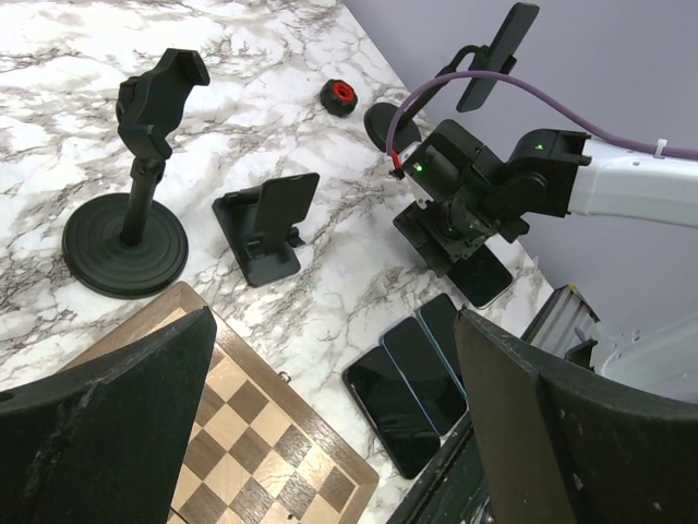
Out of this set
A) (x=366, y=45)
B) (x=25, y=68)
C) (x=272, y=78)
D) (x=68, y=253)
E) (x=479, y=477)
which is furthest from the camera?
(x=366, y=45)

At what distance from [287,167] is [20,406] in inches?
21.20

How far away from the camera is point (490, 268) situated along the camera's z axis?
67.3cm

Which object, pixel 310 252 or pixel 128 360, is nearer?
pixel 128 360

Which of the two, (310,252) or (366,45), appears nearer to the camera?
(310,252)

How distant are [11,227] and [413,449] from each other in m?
0.470

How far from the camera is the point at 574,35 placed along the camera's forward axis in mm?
646

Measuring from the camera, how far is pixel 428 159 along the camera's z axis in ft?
1.451

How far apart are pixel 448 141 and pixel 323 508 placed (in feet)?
1.232

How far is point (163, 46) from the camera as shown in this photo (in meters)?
0.555

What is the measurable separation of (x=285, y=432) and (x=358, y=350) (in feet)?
0.473

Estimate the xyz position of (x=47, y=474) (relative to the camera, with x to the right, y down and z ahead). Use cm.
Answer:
(-5.0, 3.4, 6.9)

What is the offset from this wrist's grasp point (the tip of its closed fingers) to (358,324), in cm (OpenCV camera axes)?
(1.4, 5.3, 38.8)

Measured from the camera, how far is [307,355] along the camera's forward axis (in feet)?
1.588

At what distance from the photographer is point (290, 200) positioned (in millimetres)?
440

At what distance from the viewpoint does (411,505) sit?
479 mm

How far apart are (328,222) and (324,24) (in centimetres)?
42.1

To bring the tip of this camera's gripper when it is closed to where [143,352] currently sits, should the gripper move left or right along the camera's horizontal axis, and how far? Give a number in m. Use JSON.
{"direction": "left", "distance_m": 0.044}

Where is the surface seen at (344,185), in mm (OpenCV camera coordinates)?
(-11, -120, 625)

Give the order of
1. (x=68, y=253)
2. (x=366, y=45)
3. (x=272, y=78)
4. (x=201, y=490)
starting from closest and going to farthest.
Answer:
(x=201, y=490)
(x=68, y=253)
(x=272, y=78)
(x=366, y=45)

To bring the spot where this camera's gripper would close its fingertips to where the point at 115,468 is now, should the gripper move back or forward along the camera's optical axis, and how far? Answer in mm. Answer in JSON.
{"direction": "back", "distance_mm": 61}

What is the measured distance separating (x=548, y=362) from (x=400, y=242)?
54.8 cm

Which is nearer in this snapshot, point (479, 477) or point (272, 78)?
point (479, 477)

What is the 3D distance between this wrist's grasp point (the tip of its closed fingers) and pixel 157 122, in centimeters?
19.4

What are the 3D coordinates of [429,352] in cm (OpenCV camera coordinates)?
(10.3, 11.3, 56.8)

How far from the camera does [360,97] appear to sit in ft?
2.399

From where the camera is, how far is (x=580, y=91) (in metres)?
0.673
